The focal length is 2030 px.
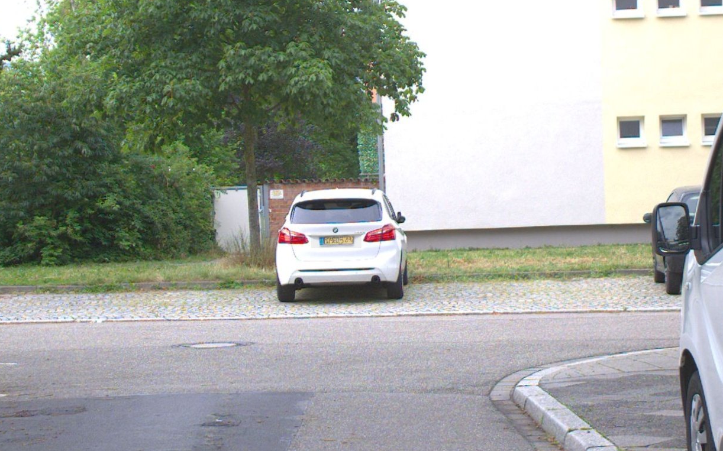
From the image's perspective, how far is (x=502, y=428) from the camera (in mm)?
13519

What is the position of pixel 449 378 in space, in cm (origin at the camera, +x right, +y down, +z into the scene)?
(73, 126, 1684)

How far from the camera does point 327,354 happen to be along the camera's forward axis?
19.2 meters

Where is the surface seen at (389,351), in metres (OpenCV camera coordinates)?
(0.26, 1.20, 19.43)

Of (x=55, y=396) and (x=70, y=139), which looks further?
(x=70, y=139)

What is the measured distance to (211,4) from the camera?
108ft

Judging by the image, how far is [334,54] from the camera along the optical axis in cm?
3283

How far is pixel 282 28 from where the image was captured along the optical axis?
32558 millimetres

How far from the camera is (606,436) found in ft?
39.5

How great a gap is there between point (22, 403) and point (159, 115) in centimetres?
1867

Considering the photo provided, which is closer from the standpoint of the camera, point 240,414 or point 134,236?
point 240,414

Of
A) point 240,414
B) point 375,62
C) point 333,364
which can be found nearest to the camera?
point 240,414

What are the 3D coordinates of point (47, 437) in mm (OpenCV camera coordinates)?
(-2028, 1364, 13074)

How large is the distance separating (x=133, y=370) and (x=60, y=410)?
347 centimetres

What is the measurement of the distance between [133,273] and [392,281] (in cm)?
1057

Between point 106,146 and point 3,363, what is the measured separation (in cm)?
2200

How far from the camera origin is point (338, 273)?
28172 millimetres

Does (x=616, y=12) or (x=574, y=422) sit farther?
(x=616, y=12)

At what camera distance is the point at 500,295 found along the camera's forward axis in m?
29.7

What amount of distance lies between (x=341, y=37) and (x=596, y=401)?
1960 cm

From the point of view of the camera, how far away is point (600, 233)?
43921 mm

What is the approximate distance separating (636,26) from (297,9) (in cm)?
1259

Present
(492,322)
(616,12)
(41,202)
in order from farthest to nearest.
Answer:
(616,12), (41,202), (492,322)
